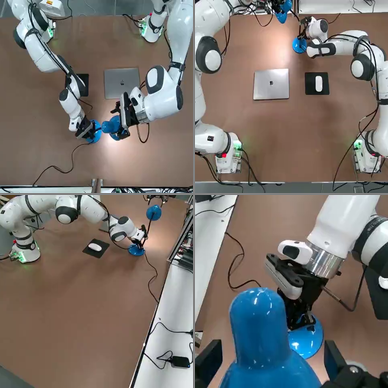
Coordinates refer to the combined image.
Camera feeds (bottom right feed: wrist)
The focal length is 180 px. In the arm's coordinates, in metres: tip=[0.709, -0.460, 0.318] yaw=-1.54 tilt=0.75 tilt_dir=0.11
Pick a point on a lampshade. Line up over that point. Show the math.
Lampshade: at (273, 353)
Spot straight below the gripper: (274, 342)
Gap right in the picture ≈ 0.004 m
Gap up in the picture ≈ -0.015 m
Picture right, in the arm's axes = (cos(yaw), sin(yaw)) = (cos(-1.54), sin(-1.54)) = (0.031, -1.000)
Picture up, in the arm's axes = (-sin(yaw), cos(yaw)) = (1.000, 0.031)
Move = gap right * picture right + gap up * picture up = 0.004 * (0.031, -1.000) + (-0.015) * (1.000, 0.031) = (-0.015, -0.004) m
Target = tip + move = (0.709, -0.460) + (-0.015, -0.004) = (0.694, -0.464) m
Distance to move = sqrt((-0.015)^2 + (-0.004)^2) = 0.016 m
Lined up before the move (within 0.02 m)? 0.016 < 0.02, so yes
